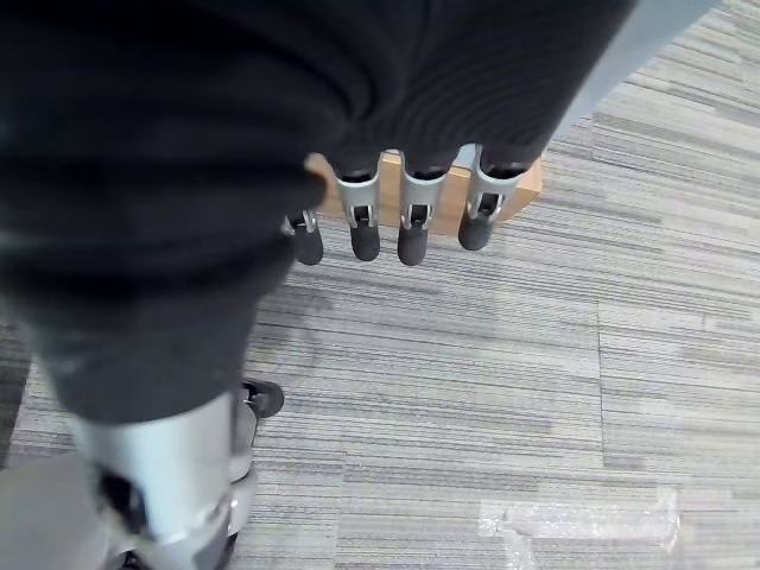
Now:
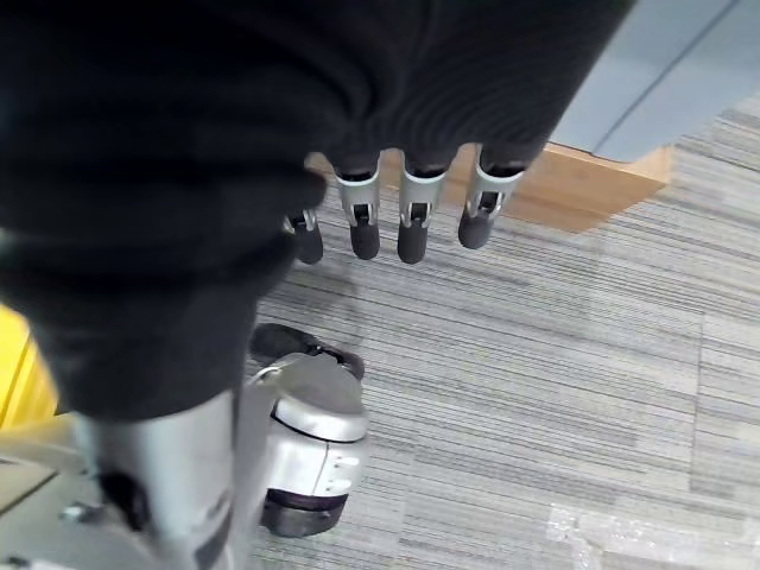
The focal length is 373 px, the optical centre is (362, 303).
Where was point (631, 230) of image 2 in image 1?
[526, 233]
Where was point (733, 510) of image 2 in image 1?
[645, 479]
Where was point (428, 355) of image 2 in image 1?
[349, 373]
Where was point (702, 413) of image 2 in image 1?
[606, 394]
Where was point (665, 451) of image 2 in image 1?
[577, 434]
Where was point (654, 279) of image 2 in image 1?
[552, 276]
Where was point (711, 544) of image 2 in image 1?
[630, 516]
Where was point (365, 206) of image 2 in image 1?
on the gripper
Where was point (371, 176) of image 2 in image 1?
on the gripper
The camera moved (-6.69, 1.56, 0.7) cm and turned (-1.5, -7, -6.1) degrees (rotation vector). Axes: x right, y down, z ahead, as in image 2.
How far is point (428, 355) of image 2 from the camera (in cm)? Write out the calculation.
Match in image 1: (349, 373)
Lens distortion: small
Corrected for the turn = (349, 373) rotated by (1.5, 7, 6.1) degrees = (388, 364)
Disparity in x = 388 - 428 = -40 px
Pixels from centre = 388 - 362 = 26 px
Depth = (focal length × move right - pixels from centre × move ahead) / disparity = (373 × (-6.69) - 26 × 0.7) / (-40) = (-2495.37 - 18.2) / (-40) = -2513.57 / (-40) = 62.8 cm
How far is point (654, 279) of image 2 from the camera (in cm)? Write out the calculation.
Match in image 1: (552, 276)
Lens distortion: small
Corrected for the turn = (552, 276) rotated by (1.5, 7, 6.1) degrees = (616, 288)
Disparity in x = 616 - 654 = -38 px
Pixels from centre = 616 - 362 = 254 px
Depth = (focal length × move right - pixels from centre × move ahead) / disparity = (373 × (-6.69) - 254 × 0.7) / (-38) = (-2495.37 - 177.8) / (-38) = -2673.17 / (-38) = 70.3 cm
